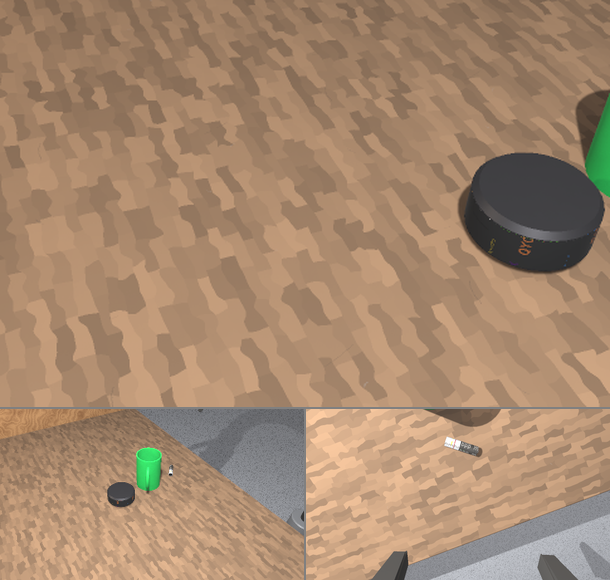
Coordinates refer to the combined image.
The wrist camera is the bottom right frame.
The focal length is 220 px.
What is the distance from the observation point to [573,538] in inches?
42.71

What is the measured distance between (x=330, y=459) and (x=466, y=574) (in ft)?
3.057

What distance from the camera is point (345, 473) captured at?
13.72 inches

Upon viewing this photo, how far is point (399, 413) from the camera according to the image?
1.081 feet

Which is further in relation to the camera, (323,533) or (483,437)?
(323,533)

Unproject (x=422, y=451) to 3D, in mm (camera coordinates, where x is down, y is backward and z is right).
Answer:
(-66, -342, -54)

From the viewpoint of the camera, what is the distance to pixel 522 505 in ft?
1.191

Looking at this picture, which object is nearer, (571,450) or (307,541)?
(571,450)

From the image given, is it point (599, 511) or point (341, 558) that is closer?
point (341, 558)

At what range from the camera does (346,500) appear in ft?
1.175

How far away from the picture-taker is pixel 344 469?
1.139ft

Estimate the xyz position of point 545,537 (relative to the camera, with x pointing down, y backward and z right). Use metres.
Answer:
(0.208, -1.082, 0.421)

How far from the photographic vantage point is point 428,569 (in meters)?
1.113

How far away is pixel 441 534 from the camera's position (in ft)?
1.223

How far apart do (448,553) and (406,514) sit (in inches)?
30.54

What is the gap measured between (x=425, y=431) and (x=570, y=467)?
23.2 cm

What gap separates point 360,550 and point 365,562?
23mm
